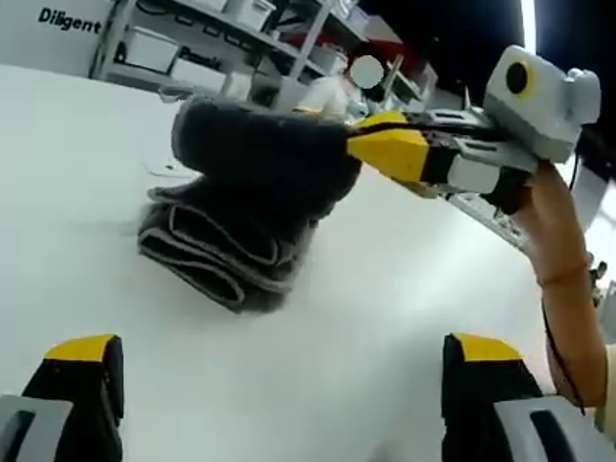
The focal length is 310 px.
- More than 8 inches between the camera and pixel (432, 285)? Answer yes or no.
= yes
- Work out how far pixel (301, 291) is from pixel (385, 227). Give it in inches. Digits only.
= 13.8
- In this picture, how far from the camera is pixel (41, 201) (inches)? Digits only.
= 6.8
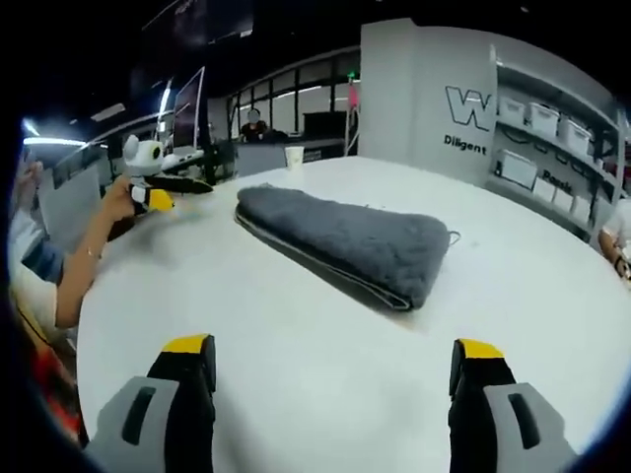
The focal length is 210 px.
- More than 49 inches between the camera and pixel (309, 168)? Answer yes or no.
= no
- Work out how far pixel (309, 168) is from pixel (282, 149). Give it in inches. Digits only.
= 59.5
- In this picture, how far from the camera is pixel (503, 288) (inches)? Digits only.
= 8.4
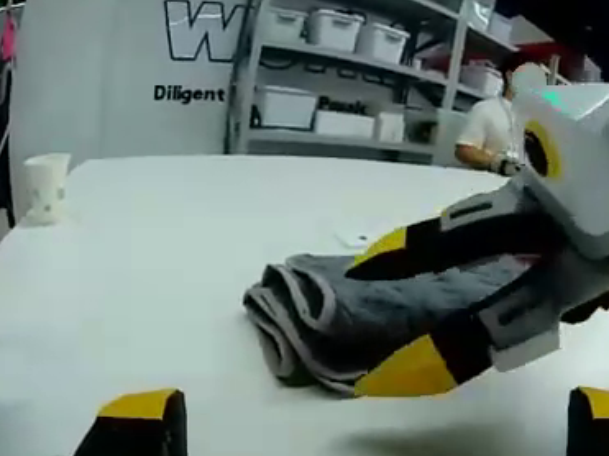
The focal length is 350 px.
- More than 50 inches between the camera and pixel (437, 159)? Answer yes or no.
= yes
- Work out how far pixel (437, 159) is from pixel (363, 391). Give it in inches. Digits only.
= 74.3
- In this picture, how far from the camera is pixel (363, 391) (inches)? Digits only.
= 6.4
